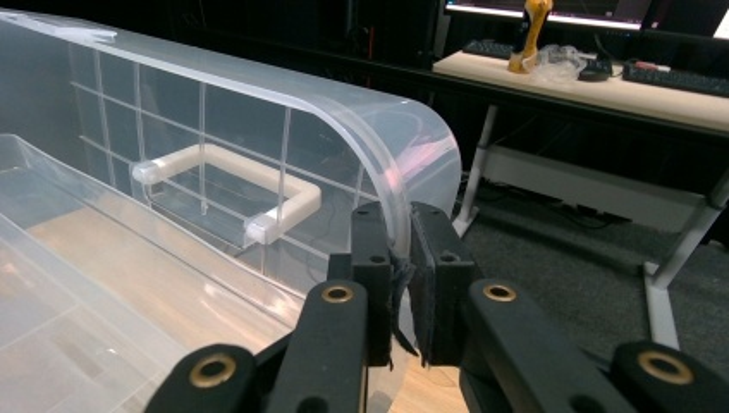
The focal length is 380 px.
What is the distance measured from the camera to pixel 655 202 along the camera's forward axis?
50.05 inches

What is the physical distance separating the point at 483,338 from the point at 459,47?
1.52 meters

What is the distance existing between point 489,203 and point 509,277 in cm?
50.1

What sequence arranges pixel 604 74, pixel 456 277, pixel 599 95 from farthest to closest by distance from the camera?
pixel 604 74, pixel 599 95, pixel 456 277

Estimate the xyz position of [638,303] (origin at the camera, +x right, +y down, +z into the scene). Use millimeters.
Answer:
(986, 350, 1330)

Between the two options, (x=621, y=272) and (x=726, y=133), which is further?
(x=621, y=272)

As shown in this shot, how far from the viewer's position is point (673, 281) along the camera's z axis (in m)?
1.44

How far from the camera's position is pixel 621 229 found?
170.0 cm

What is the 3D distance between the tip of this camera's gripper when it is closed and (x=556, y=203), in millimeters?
1917

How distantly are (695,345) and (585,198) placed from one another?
56.7 cm

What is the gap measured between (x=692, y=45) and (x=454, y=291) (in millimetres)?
1494

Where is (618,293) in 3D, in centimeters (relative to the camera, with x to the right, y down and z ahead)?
(93.6, 32.1, 136.6)

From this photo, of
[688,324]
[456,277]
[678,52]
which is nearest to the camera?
[456,277]

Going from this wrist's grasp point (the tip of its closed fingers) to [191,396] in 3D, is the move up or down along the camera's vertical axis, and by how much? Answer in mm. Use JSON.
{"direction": "down", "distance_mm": 20}

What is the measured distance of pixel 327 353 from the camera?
5.8 centimetres

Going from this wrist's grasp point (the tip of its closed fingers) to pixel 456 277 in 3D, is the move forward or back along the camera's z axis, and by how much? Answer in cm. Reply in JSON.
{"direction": "back", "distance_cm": 3.2}

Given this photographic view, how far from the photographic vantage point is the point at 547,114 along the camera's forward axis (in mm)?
818

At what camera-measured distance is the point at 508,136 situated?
5.111 feet

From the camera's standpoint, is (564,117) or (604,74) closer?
(564,117)

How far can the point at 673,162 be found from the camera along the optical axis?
1490mm

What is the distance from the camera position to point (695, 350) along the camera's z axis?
1.18 metres

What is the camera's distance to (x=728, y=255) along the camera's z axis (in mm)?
1593

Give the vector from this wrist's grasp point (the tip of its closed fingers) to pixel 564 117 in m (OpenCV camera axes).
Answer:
(0.424, -0.197, 0.689)

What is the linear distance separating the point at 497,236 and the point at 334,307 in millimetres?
1651

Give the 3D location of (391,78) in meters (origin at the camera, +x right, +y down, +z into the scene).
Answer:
(0.072, -0.337, 0.985)

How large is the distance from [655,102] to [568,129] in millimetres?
715

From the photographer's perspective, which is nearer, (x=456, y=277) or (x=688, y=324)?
(x=456, y=277)
